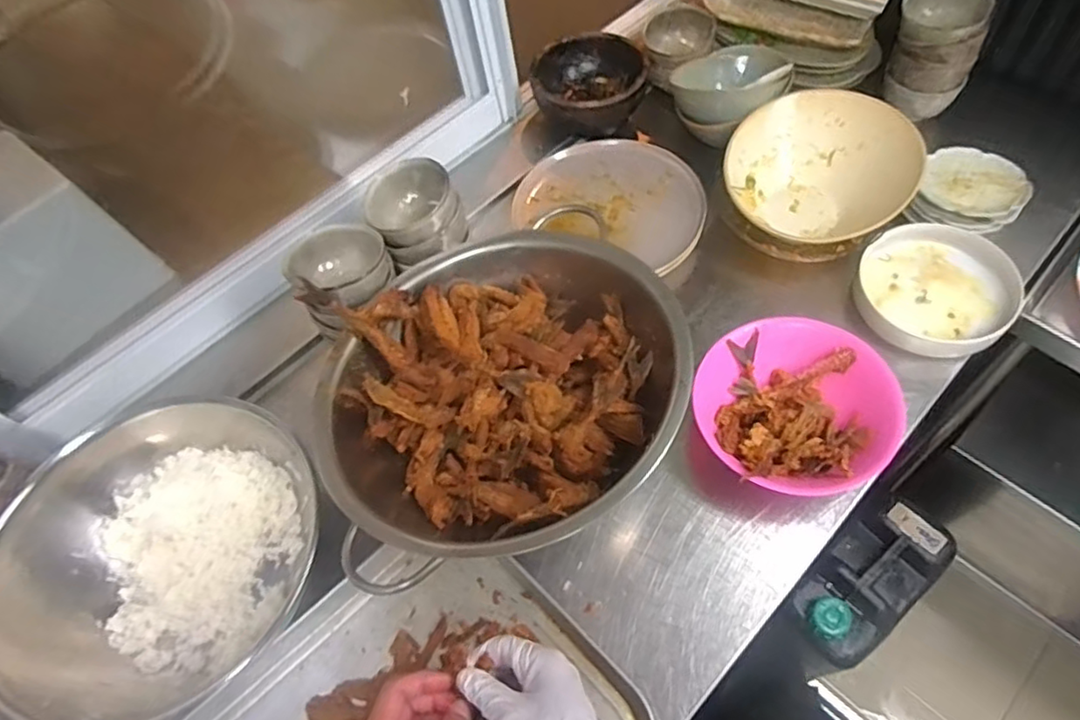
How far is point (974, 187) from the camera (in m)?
0.826
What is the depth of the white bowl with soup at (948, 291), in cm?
79.3
